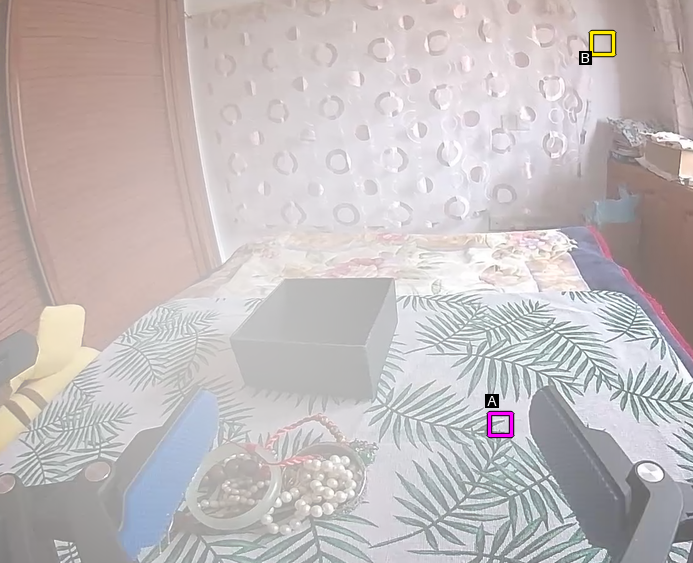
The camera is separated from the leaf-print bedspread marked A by 0.26m.
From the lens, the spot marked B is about 1.50m away.
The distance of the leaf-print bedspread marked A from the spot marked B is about 2.34m.
